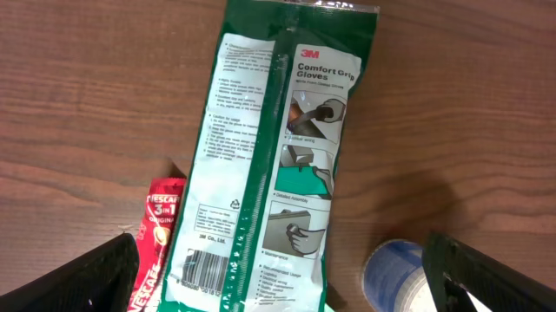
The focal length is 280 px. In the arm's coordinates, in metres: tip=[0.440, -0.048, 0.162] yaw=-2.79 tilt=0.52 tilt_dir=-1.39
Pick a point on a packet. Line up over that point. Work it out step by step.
Packet: at (246, 263)
Spot straight below the gripper: (259, 210)
Error right in the image ≈ -0.010 m
Error up in the image ≈ -0.042 m
Image right, in the arm's axes = (cos(yaw), sin(yaw)) = (cos(-2.79), sin(-2.79)) = (-0.939, -0.344)
Image up, in the arm's axes = (-sin(yaw), cos(yaw)) = (0.344, -0.939)
Move = error right × image right + error up × image up = -0.010 × (-0.939, -0.344) + (-0.042) × (0.344, -0.939) = (-0.005, 0.043) m
Target = tip + move = (0.440, -0.048) + (-0.005, 0.043) = (0.435, -0.005) m
Length of the move = √((-0.005)² + 0.043²) = 0.043 m
Lined up before the move (within 0.02 m)? 0.043 ≥ 0.02, so no
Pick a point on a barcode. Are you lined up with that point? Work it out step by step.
Barcode: at (205, 265)
Spot straight below the gripper: (259, 210)
Error right in the image ≈ -0.044 m
Error up in the image ≈ -0.045 m
Image right, in the arm's axes = (cos(yaw), sin(yaw)) = (cos(-2.79), sin(-2.79)) = (-0.939, -0.344)
Image up, in the arm's axes = (-sin(yaw), cos(yaw)) = (0.344, -0.939)
Move = error right × image right + error up × image up = -0.044 × (-0.939, -0.344) + (-0.045) × (0.344, -0.939) = (0.026, 0.057) m
Target = tip + move = (0.440, -0.048) + (0.026, 0.057) = (0.466, 0.009) m
Length of the move = √(0.026² + 0.057²) = 0.063 m
Lined up (within 0.02 m)? 0.063 ≥ 0.02, so no
